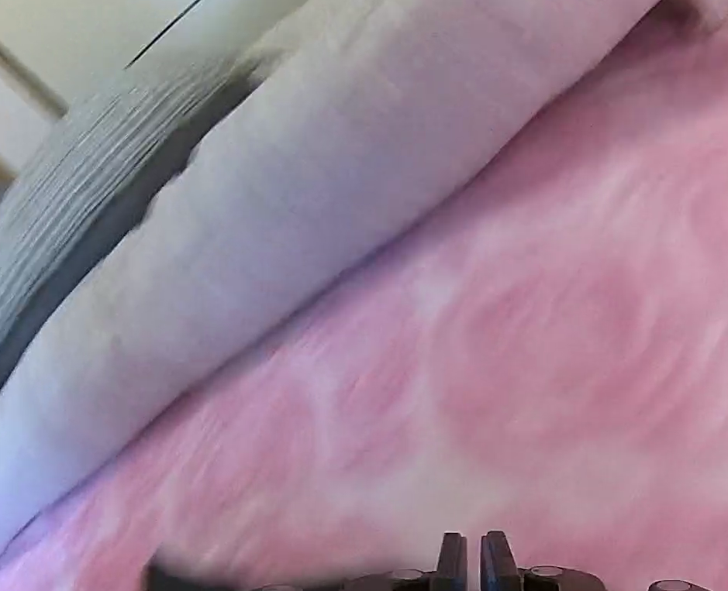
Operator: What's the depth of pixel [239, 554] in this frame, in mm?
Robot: 258 mm
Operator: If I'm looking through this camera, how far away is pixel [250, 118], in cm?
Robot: 30.4 cm
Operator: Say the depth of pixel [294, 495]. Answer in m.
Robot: 0.258 m
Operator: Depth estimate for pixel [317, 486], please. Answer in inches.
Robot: 9.9 in
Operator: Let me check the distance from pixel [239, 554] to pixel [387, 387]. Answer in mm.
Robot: 111 mm
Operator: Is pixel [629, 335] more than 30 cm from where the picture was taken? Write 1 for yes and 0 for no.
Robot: 0
